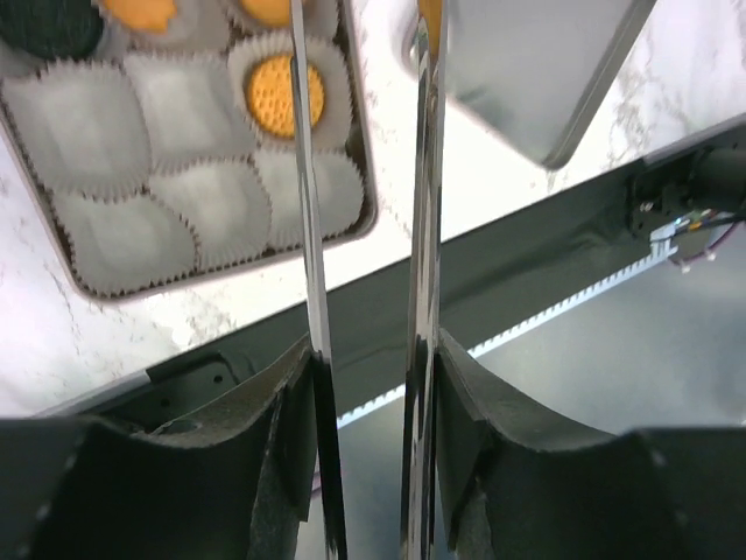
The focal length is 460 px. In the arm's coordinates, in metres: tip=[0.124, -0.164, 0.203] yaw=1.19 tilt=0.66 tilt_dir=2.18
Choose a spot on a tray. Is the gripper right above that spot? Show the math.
Tray: pixel (358, 140)
Spot straight below the gripper: (275, 230)
Gap right in the picture ~ 0.056 m
Gap up in the picture ~ 0.056 m
Picture right, in the arm's axes = (cos(yaw), sin(yaw)) = (cos(1.19), sin(1.19)) = (0.372, 0.928)
Picture up, in the arm's axes = (-sin(yaw), cos(yaw)) = (-0.928, 0.372)
Move = gap right * picture right + gap up * picture up = 0.056 * (0.372, 0.928) + 0.056 * (-0.928, 0.372) = (-0.031, 0.073) m
Goal = tip + move = (0.124, -0.164) + (-0.031, 0.073) = (0.093, -0.091) m
Length of the move = sqrt((-0.031)**2 + 0.073**2) = 0.079 m
Lined up (within 0.02 m)? 0.079 >= 0.02, so no
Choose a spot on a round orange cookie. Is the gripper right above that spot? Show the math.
Round orange cookie: pixel (275, 18)
Spot straight below the gripper: (275, 230)
Gap right in the picture ~ 0.011 m
Gap up in the picture ~ 0.125 m
Picture right, in the arm's axes = (cos(yaw), sin(yaw)) = (cos(1.19), sin(1.19)) = (0.372, 0.928)
Picture up, in the arm's axes = (-sin(yaw), cos(yaw)) = (-0.928, 0.372)
Move = gap right * picture right + gap up * picture up = 0.011 * (0.372, 0.928) + 0.125 * (-0.928, 0.372) = (-0.112, 0.057) m
Goal = tip + move = (0.124, -0.164) + (-0.112, 0.057) = (0.012, -0.107) m
Length of the move = sqrt((-0.112)**2 + 0.057**2) = 0.126 m
Lined up (within 0.02 m)? 0.126 >= 0.02, so no
